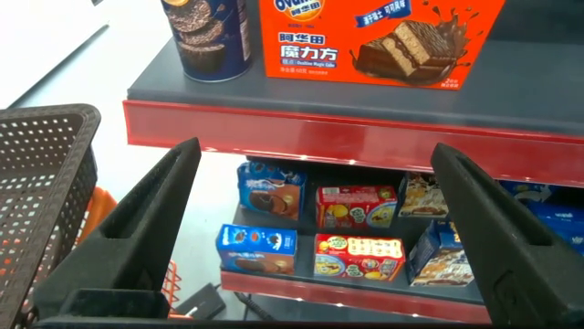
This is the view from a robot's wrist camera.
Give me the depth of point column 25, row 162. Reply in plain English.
I'd say 37.0 cm.
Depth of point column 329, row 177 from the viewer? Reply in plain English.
63.1 cm from the camera.
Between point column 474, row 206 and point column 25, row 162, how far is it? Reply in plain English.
roughly 47.9 cm
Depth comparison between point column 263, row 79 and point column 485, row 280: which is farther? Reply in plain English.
Point column 263, row 79 is further.
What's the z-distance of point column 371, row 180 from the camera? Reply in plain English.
Around 62.2 cm.
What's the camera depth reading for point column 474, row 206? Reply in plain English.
I'd estimate 10.0 cm.
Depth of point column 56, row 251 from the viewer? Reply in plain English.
27.5 cm, roughly.
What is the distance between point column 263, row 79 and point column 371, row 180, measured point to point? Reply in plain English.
They're about 41.7 cm apart.
